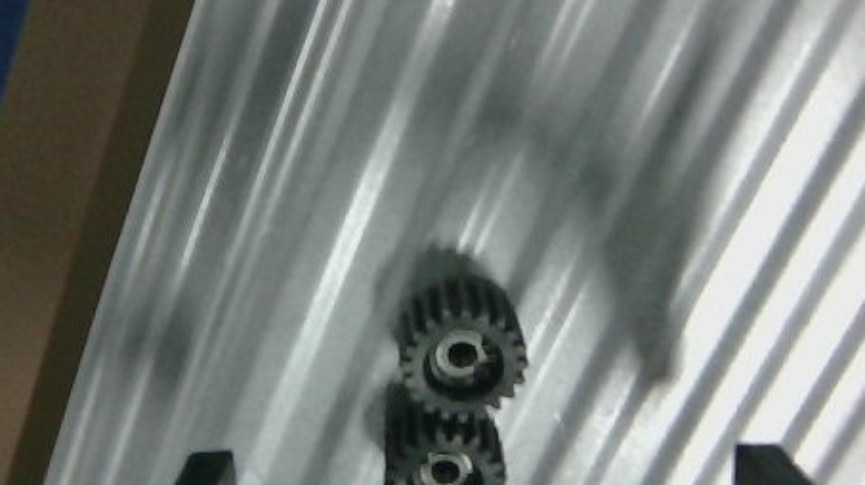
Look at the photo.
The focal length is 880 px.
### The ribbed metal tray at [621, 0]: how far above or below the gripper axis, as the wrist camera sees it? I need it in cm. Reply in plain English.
In the end effector frame, the vertical misalignment between the approach axis and the ribbed metal tray is 8.5 cm up.

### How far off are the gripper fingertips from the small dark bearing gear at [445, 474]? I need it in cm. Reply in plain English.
The Euclidean distance from the gripper fingertips to the small dark bearing gear at [445, 474] is 0.7 cm.

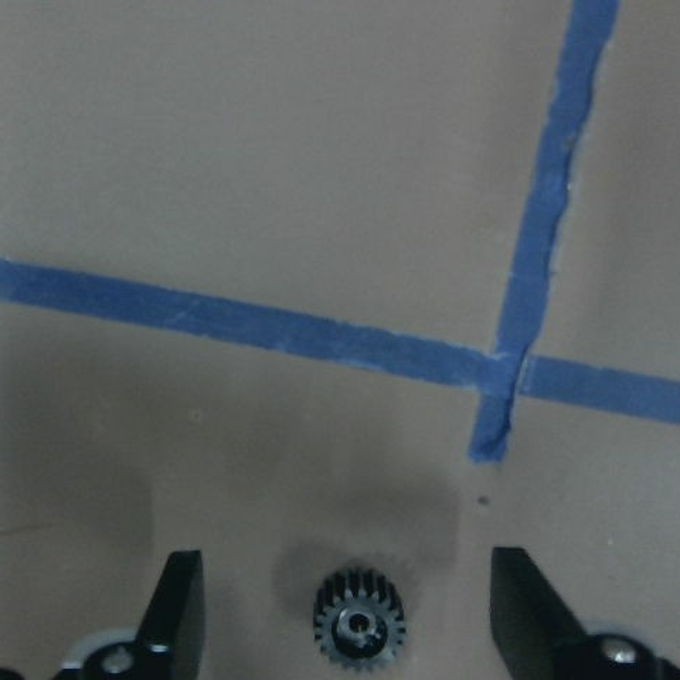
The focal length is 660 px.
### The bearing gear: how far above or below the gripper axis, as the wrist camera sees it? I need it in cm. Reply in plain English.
In the end effector frame, the vertical misalignment between the approach axis and the bearing gear is 1.1 cm down.

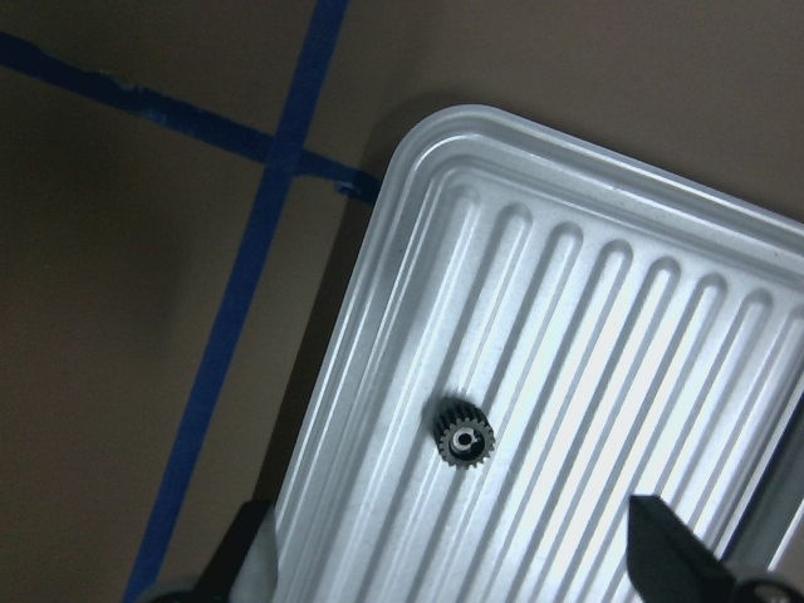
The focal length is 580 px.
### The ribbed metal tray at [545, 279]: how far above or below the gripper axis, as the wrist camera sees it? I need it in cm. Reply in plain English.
In the end effector frame, the vertical misalignment between the approach axis and the ribbed metal tray is 6.2 cm up.

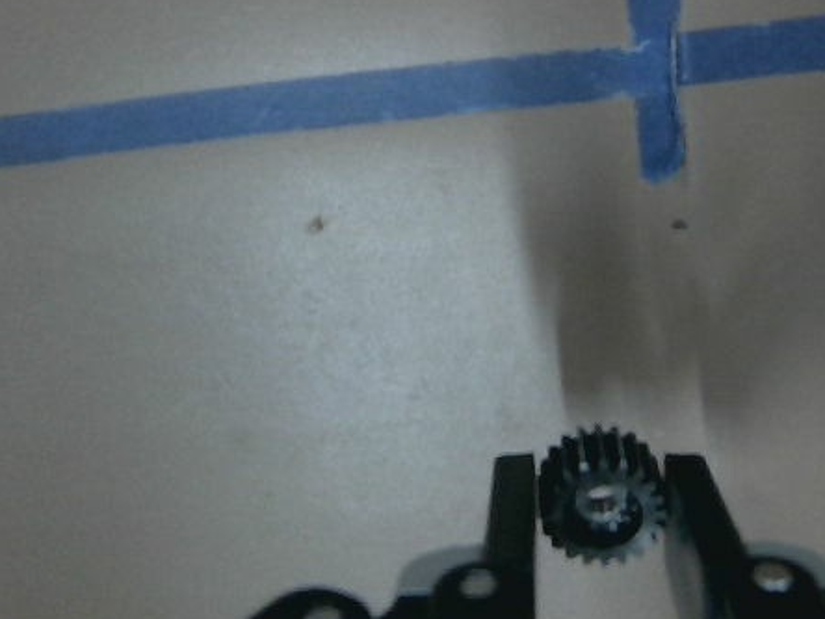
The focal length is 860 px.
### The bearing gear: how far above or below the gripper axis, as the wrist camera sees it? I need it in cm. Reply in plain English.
In the end effector frame, the vertical misalignment between the approach axis and the bearing gear is 0.7 cm up.

